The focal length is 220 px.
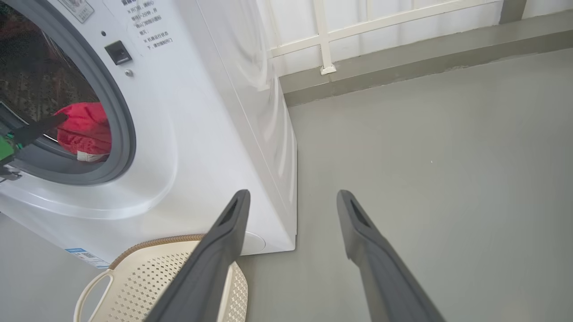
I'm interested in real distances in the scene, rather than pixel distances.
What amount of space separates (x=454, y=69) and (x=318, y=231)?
3.147ft

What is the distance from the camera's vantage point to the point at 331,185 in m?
0.648

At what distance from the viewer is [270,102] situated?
1.643 ft

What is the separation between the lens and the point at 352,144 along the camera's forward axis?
0.756 meters

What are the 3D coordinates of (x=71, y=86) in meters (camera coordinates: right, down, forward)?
(-0.597, -0.260, 0.592)

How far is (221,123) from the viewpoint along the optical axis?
0.276m

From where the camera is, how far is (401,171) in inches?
24.19

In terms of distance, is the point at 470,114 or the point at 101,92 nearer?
the point at 101,92

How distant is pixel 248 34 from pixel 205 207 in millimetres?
329

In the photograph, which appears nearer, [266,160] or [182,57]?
[182,57]

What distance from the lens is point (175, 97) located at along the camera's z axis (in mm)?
256

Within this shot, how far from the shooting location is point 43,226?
47.3cm

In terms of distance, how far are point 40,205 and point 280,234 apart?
487 mm

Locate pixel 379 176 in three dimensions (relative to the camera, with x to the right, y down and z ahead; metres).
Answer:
(0.269, -0.006, 0.623)

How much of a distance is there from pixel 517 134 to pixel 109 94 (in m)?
0.931

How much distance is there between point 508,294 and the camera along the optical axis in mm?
355

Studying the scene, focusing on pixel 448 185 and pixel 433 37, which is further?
pixel 433 37

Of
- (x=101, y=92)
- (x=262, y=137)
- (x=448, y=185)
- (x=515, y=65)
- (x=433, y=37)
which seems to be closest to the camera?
(x=101, y=92)

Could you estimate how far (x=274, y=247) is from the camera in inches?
19.25

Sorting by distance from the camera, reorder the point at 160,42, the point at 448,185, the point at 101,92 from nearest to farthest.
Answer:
the point at 160,42 → the point at 101,92 → the point at 448,185

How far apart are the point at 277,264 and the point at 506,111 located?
84.3cm

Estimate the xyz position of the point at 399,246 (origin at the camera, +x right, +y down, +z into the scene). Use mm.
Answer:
(246, 146, 468)

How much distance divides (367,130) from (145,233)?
74.0 centimetres
